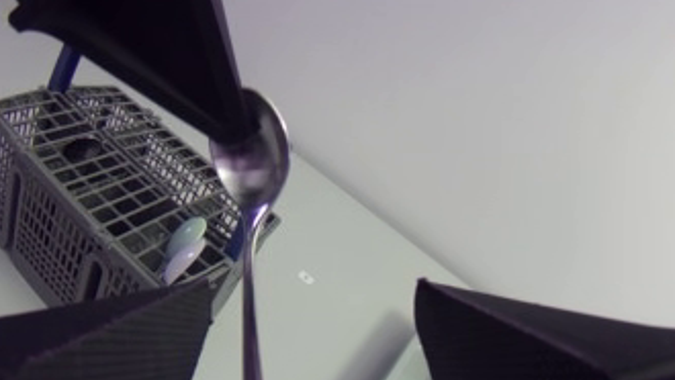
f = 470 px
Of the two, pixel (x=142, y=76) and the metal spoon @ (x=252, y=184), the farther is the metal spoon @ (x=252, y=184).
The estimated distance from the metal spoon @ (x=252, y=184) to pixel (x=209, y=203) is 20.0 cm.
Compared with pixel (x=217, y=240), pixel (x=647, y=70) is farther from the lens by 24.9 cm.
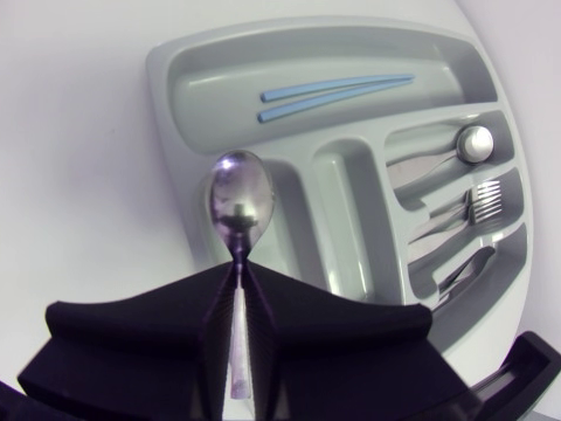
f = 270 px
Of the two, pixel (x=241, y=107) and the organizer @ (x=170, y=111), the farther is pixel (x=241, y=107).
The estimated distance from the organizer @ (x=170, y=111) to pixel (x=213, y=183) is 6.4 cm.
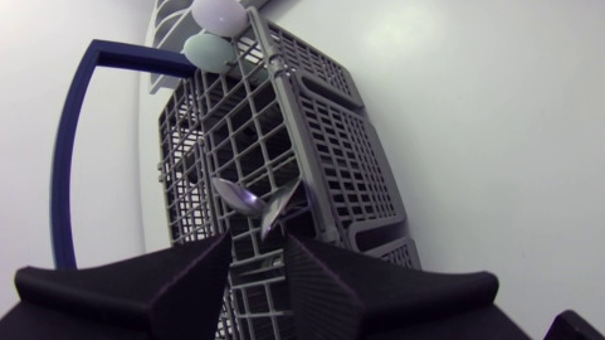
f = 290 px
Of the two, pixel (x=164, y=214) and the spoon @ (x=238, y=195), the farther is pixel (x=164, y=214).
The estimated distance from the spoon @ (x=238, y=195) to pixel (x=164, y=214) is 42.5 cm.
